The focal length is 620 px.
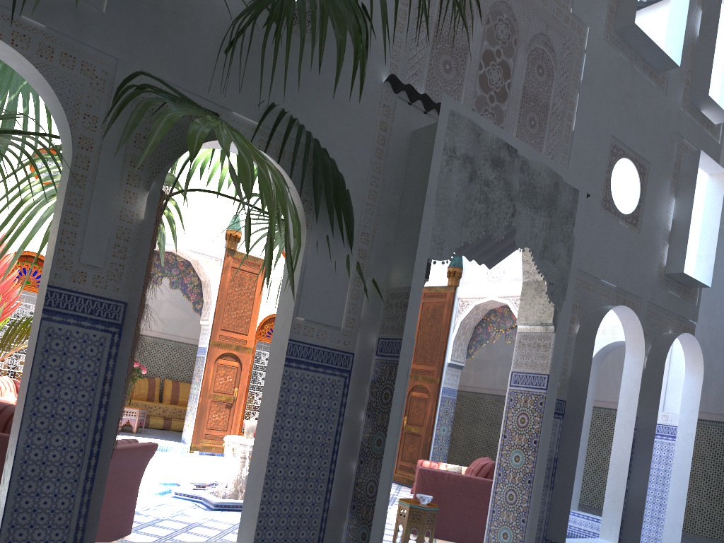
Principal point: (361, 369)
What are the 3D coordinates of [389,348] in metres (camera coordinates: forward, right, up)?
(3.08, 0.14, 0.10)

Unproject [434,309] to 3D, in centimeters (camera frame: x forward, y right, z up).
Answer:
(768, 90, 74)

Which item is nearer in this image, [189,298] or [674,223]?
[674,223]

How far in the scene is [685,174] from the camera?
4.88m

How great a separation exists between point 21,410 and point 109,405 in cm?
33

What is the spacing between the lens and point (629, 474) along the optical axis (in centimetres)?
474

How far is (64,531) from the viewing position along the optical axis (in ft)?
7.59

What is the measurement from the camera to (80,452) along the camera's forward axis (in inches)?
91.8

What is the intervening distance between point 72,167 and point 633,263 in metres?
3.85

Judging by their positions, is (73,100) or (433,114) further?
(433,114)

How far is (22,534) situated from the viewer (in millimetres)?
2229

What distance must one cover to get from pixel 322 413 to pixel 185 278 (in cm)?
516

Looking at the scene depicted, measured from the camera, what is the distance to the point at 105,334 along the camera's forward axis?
2.36 meters

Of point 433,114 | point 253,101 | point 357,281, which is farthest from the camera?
point 433,114

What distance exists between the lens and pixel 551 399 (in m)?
3.61

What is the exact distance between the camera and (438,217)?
9.77 feet

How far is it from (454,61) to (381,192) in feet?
3.01

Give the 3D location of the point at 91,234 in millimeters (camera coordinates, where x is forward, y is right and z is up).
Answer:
(2302, -1005, 502)

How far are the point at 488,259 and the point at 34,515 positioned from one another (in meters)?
3.44

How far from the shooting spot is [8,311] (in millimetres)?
5398

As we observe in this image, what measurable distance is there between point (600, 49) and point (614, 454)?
2.82 meters

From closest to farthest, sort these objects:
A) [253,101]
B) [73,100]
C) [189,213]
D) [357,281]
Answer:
[73,100]
[253,101]
[357,281]
[189,213]

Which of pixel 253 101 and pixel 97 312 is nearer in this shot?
pixel 97 312
